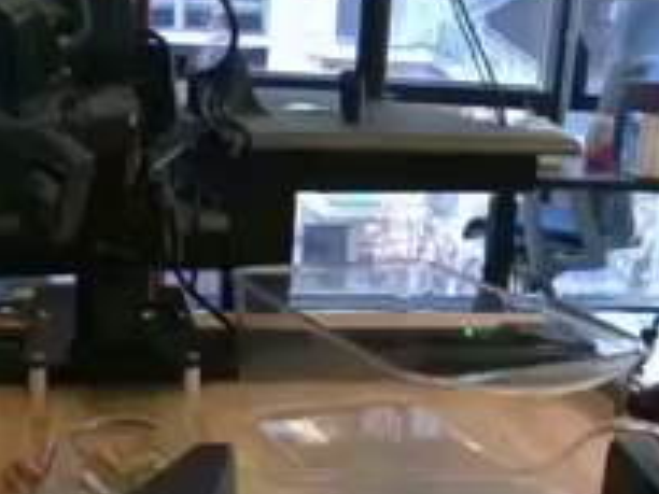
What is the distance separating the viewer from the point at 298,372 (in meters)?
0.794

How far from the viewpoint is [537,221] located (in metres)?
3.457

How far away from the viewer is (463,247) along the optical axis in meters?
3.070

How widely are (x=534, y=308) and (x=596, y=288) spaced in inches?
120.98

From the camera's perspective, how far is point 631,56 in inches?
146.90

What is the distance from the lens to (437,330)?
2.845ft

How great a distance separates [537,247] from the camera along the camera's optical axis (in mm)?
3475

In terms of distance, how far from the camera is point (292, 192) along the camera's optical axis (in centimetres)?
109.2

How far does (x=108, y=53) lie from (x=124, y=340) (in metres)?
0.208

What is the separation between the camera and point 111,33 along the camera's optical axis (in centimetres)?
65.1

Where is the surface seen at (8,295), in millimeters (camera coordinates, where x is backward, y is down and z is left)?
(-939, 44, 288)

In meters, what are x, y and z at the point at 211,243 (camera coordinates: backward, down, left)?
(-1.060, -0.002, 0.118)

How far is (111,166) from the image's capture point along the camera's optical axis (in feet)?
2.283

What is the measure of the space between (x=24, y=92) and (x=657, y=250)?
3.599 m

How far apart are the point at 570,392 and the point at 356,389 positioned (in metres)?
0.162

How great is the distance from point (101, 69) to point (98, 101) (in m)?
0.024

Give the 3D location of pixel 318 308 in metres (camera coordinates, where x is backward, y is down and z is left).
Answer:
(-0.910, 0.054, 0.009)
